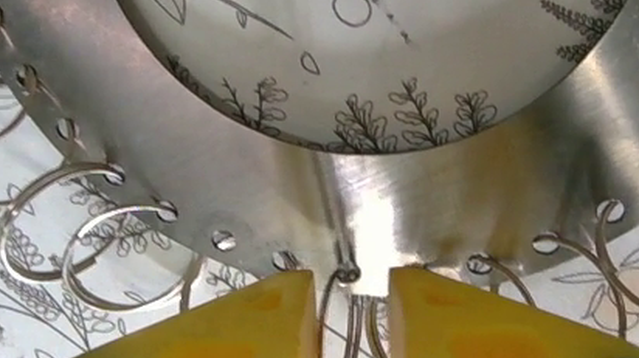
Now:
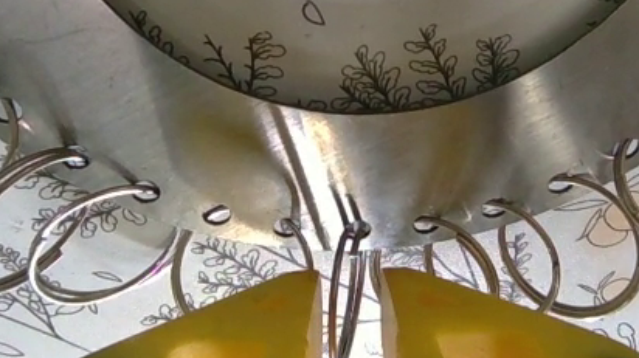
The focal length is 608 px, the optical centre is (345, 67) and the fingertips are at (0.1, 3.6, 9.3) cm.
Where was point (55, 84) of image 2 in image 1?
[104, 110]
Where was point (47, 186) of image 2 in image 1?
[94, 204]
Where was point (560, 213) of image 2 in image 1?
[560, 284]
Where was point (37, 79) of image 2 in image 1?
[93, 106]
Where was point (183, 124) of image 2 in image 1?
[201, 153]
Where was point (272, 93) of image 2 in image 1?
[276, 133]
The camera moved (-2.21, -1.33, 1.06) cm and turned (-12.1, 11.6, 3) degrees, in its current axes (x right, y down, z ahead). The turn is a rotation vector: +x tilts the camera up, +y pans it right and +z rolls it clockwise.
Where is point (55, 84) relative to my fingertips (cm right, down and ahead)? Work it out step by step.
In image 1: (104, 110)
Lens distortion: small
Without the rotation = (104, 110) rotated by (12.1, -11.6, -3) degrees = (-56, -4)
Parallax in x = -56 - 55 = -111 px
Pixels from centre = -56 - 345 = -401 px
Depth = (focal length × move right - pixels from centre × move ahead) / parallax = (608 × (-2.21) - (-401) × 1.06) / (-111) = (-1343.68 - (-425.06)) / (-111) = -918.62 / (-111) = 8.3 cm
Right of the camera = (x - centre x) × depth / focal length = (55 - 345) × 8.3 / 608 = -4.0 cm
Down from the camera = (y - centre y) × depth / focal length = (84 - 67) × 8.3 / 608 = 0.2 cm
From the fingertips = (right, down, depth) - fingertips = (-4.0, 0.2, 8.3) - (0.1, 3.6, 9.3) = (-4.1, -3.4, -1.0) cm
If I closed now, would that point be between the fingertips? no
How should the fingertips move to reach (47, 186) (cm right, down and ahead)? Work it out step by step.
In image 1: (94, 204)
Lens distortion: small
Without the rotation = (94, 204) rotated by (12.1, -11.6, -3) degrees = (-50, 98)
Parallax in x = -50 - 47 = -97 px
Pixels from centre = -50 - 345 = -395 px
Depth = (focal length × move right - pixels from centre × move ahead) / parallax = (608 × (-2.21) - (-395) × 1.06) / (-97) = (-1343.68 - (-418.7)) / (-97) = -924.98 / (-97) = 9.5 cm
Right of the camera = (x - centre x) × depth / focal length = (47 - 345) × 9.5 / 608 = -4.7 cm
Down from the camera = (y - centre y) × depth / focal length = (186 - 67) × 9.5 / 608 = 1.9 cm
From the fingertips = (right, down, depth) - fingertips = (-4.7, 1.9, 9.5) - (0.1, 3.6, 9.3) = (-4.8, -1.7, 0.2) cm
If I closed now, would that point be between the fingertips? maybe
